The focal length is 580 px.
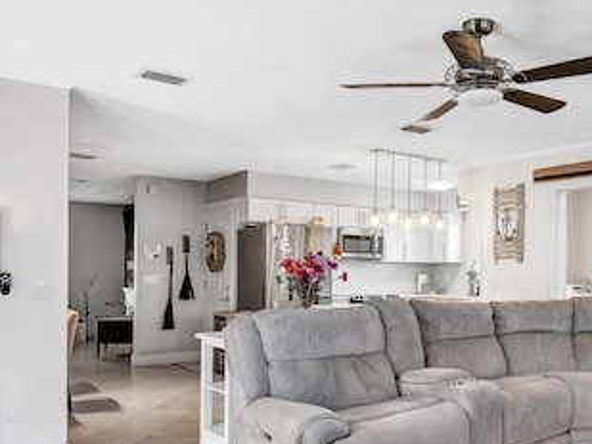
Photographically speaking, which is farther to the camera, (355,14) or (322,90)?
(322,90)

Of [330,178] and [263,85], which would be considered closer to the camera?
[263,85]

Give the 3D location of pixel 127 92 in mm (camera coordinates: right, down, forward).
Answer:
(-1162, -907, 4499)

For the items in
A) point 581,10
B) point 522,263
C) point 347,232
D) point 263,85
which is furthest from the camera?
point 347,232

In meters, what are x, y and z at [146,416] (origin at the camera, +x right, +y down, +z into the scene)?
(-1.33, 1.79, 5.46)

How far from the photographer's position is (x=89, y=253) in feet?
37.6

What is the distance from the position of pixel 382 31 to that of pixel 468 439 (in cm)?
238

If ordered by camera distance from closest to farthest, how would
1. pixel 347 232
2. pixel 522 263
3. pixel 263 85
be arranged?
pixel 263 85, pixel 522 263, pixel 347 232

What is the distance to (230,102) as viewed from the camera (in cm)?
462

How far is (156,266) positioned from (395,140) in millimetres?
4336

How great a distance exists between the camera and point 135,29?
3.33 metres

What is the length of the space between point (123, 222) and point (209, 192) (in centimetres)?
353

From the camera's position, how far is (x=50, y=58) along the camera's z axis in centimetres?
383

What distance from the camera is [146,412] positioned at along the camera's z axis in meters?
5.60

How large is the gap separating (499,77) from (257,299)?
5.17m

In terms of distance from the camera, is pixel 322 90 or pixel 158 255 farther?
pixel 158 255

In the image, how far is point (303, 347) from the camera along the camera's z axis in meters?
3.55

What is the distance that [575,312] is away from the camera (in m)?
4.76

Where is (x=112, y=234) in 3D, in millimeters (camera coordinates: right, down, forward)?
(-3359, 280, 11678)

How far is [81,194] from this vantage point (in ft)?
33.8

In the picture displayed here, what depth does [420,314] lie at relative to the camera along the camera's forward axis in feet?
14.0

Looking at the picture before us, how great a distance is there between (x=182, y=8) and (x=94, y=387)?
203 inches

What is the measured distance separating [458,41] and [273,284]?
5167 mm
